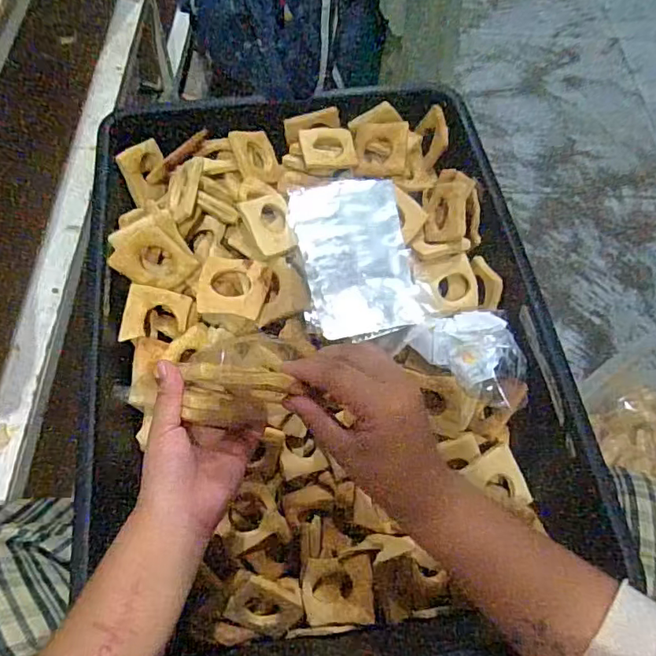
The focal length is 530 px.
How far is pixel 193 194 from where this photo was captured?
48.3cm

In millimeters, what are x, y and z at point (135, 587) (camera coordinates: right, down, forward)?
(-113, 152, 304)

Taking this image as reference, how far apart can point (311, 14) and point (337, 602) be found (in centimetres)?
82.9

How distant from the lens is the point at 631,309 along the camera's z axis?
108.4 centimetres

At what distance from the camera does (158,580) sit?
1.025ft

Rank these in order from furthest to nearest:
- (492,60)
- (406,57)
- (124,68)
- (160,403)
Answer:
(492,60) → (406,57) → (124,68) → (160,403)

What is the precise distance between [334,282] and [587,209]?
0.919 m

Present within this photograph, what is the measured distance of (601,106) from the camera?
143.0 centimetres

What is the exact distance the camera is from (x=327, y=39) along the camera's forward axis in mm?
863

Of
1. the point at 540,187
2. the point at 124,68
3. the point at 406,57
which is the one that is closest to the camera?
the point at 124,68

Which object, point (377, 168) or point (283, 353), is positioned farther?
point (377, 168)

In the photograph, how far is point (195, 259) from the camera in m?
0.492

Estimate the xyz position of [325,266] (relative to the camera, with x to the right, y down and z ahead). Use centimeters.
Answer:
(-0.3, -6.0, 51.1)

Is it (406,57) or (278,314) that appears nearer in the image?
(278,314)

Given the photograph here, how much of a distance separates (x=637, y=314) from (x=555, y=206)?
30.1cm

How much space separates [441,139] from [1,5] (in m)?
0.467

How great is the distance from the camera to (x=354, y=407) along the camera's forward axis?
0.309 meters

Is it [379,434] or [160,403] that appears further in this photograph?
[160,403]

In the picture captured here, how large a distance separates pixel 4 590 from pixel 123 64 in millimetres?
802

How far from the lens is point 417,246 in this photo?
533 millimetres

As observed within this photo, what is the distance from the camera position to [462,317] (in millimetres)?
486

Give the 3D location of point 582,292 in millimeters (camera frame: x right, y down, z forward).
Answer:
(508, -70, 1069)

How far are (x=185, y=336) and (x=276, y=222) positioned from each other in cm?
14.3
